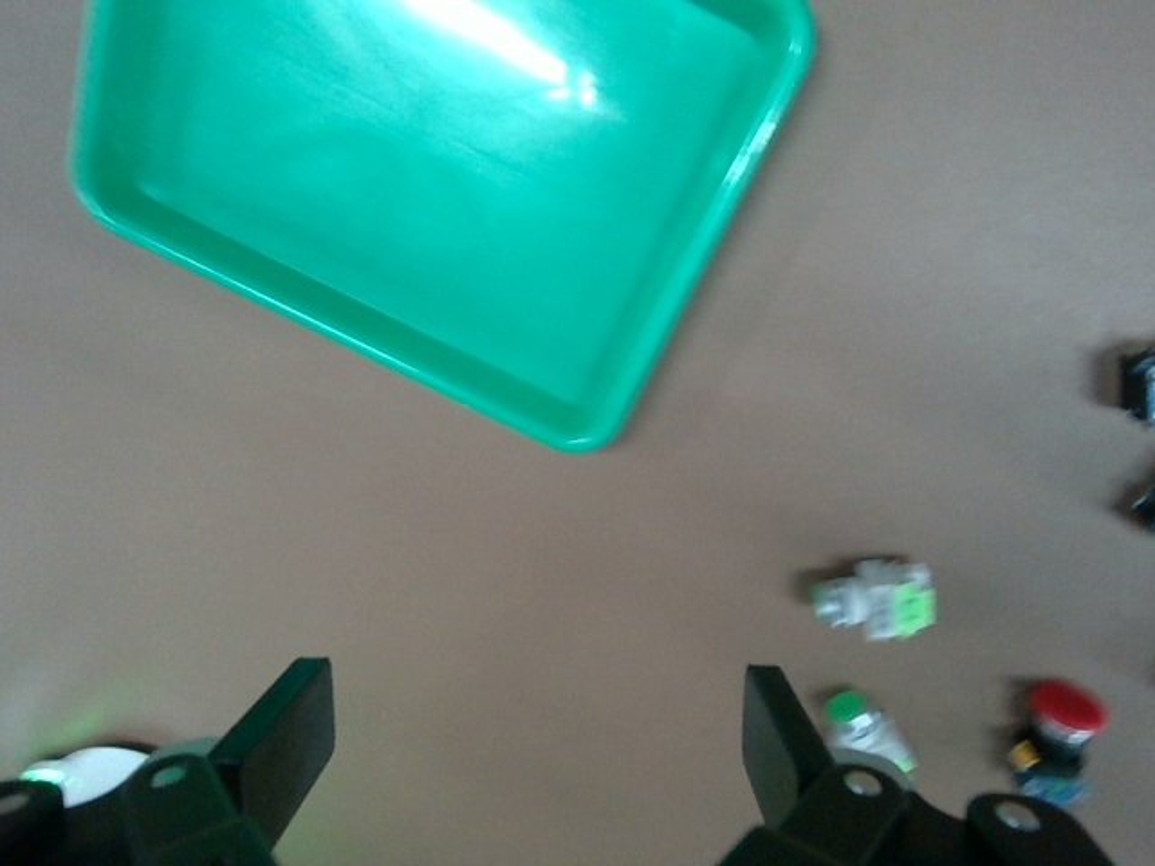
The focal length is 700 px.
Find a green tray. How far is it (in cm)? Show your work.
Pixel: (596, 423)
Edges: (105, 226), (726, 226)
Span in the image = 726 − 105 = 621 px
Physical span ≈ 34.5 cm
Depth = focal length × physical span / span in the image = 700 × 34.5 / 621 = 38.9 cm
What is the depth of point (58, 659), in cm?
55.9
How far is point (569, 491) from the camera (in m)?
0.438
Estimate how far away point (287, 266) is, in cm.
41.0
